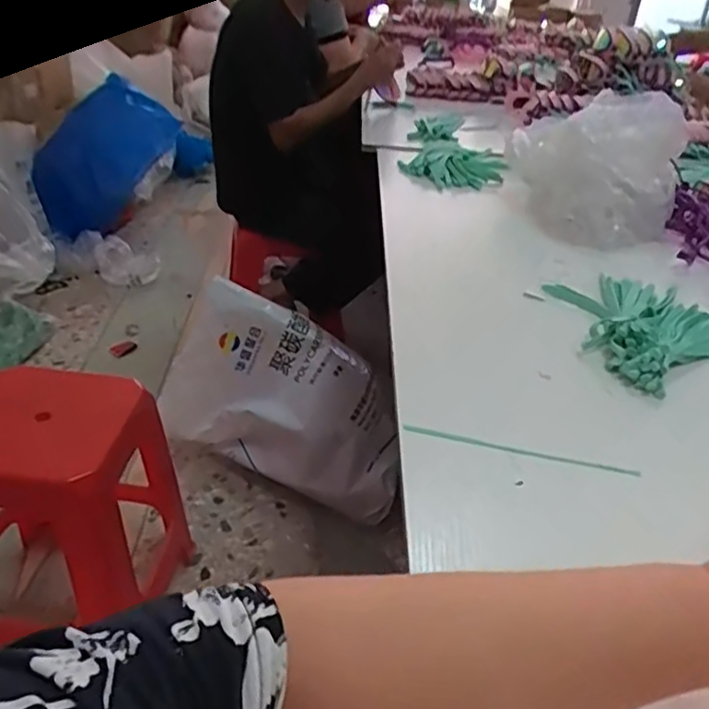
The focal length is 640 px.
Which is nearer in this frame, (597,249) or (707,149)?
(597,249)

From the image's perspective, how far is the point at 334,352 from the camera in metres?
1.53

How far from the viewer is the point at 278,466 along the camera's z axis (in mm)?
1544

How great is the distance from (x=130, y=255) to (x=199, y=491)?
4.191 feet

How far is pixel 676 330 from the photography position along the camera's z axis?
0.77m

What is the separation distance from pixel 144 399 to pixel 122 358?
994 millimetres

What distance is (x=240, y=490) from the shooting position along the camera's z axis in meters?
1.57

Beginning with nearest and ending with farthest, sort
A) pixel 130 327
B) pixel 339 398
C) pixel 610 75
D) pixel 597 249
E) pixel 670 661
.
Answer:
pixel 670 661 → pixel 597 249 → pixel 339 398 → pixel 610 75 → pixel 130 327

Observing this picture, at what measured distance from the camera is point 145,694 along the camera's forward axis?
216mm

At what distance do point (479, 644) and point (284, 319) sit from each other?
1.27 meters

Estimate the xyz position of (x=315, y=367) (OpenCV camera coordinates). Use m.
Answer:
(-0.091, 0.031, 1.506)

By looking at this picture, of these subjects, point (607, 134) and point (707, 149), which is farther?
point (707, 149)

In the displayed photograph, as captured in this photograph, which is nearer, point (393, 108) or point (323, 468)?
point (323, 468)

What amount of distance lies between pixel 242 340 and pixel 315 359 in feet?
0.58

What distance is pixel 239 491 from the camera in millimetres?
1580

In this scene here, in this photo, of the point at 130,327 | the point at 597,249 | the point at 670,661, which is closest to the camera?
the point at 670,661

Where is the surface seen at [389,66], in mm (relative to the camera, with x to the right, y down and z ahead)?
(97, -811, 1817)

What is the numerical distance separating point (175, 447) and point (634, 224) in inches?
46.71

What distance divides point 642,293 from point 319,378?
0.80m

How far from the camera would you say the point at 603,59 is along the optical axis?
5.883 ft

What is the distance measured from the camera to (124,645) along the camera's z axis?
231 mm

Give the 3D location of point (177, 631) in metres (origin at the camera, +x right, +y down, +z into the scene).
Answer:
(-0.066, 0.102, 0.238)

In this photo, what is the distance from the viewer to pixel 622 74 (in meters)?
1.81
